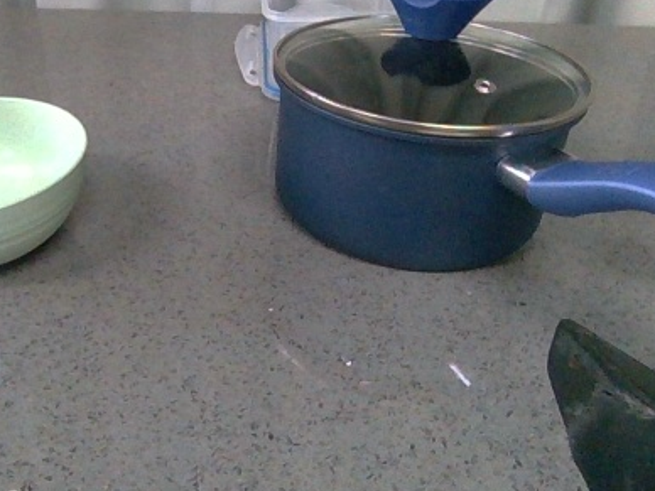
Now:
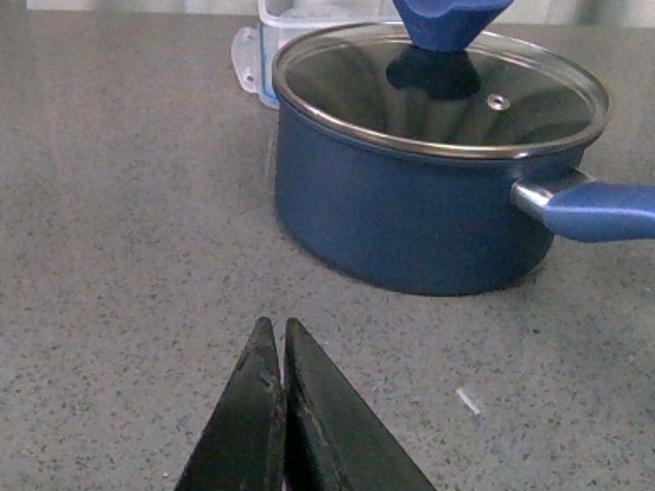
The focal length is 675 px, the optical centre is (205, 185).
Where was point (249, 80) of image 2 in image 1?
[251, 73]
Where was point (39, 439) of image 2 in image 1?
[54, 397]
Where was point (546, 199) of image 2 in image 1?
[529, 176]
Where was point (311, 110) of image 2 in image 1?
[309, 94]
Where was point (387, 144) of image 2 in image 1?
[380, 124]
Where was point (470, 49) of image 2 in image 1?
[461, 41]
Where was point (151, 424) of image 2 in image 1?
[158, 384]
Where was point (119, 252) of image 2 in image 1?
[127, 231]
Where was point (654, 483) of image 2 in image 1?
hidden
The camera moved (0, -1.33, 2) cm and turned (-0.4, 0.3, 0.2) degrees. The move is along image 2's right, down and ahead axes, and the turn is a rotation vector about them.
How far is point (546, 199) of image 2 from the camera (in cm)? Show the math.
Same point in image 1: (529, 176)
Lens distortion: small
Corrected for the turn = (529, 176) rotated by (0.4, -0.3, -0.2) degrees = (525, 170)
Disparity in y = 170 − 199 = -29 px
Pixels from centre = 170 − 185 = -15 px
Depth = (focal length × move down − pixels from centre × move ahead) / disparity = (675 × (-1.33) − (-15) × 2) / (-29) = (-897.75 − (-30)) / (-29) = -867.75 / (-29) = 29.9 cm
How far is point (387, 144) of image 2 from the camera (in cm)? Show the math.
Same point in image 1: (380, 124)
Lens distortion: small
Corrected for the turn = (380, 124) rotated by (0.4, -0.3, -0.2) degrees = (376, 119)
Disparity in y = 119 − 144 = -25 px
Pixels from centre = 119 − 185 = -66 px
Depth = (focal length × move down − pixels from centre × move ahead) / disparity = (675 × (-1.33) − (-66) × 2) / (-25) = (-897.75 − (-132)) / (-25) = -765.75 / (-25) = 30.6 cm
